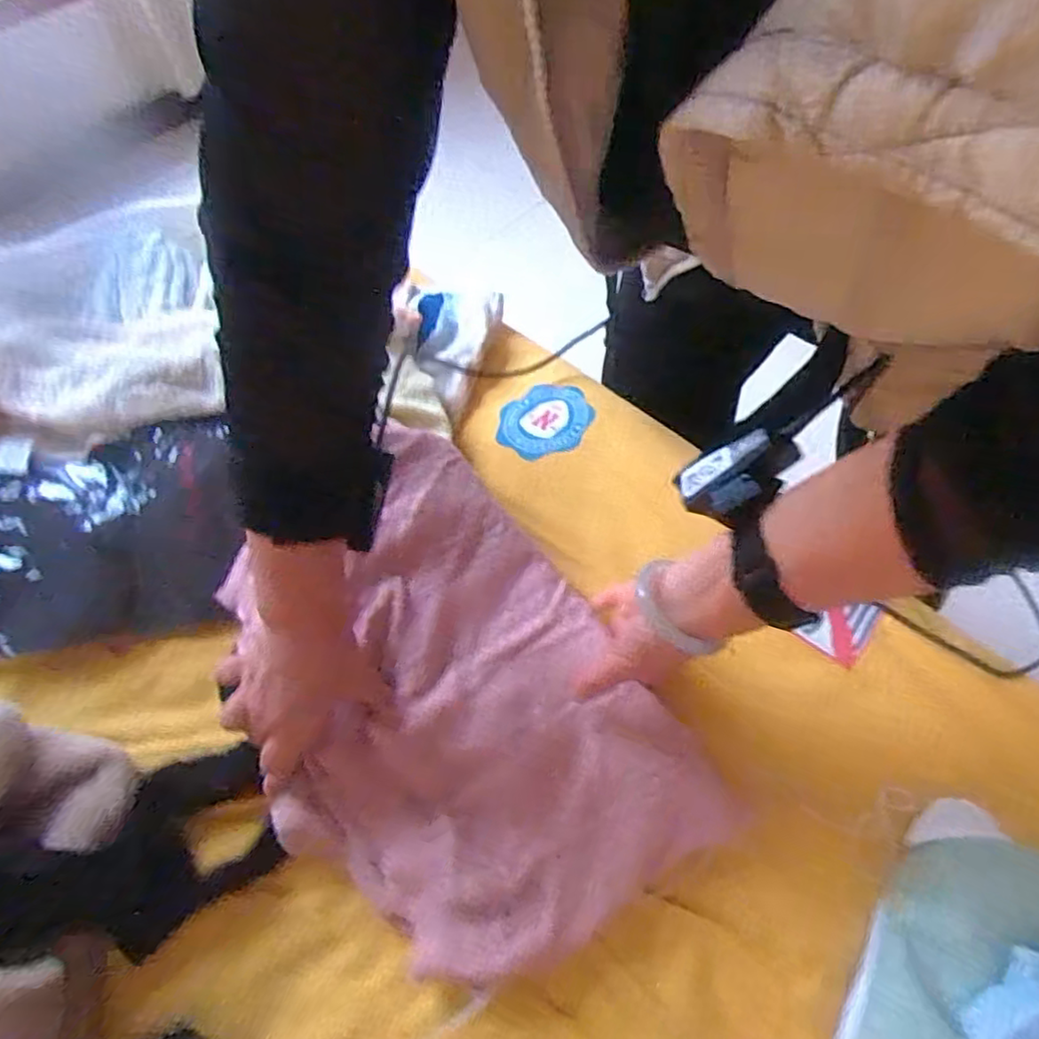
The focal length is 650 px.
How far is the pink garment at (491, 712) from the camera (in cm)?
45.9
